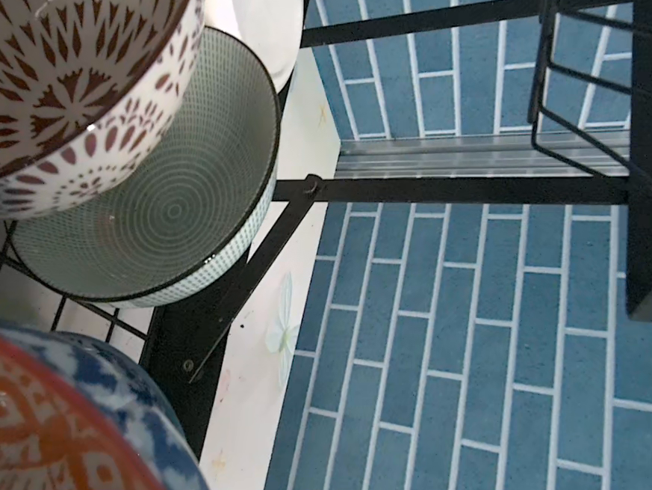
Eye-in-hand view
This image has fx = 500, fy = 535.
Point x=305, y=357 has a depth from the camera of 622 mm.
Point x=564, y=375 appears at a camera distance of 554 mm.
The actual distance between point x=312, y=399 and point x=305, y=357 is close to 51 mm.
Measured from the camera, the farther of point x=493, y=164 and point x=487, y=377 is point x=493, y=164.
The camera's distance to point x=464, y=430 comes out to 546 mm.
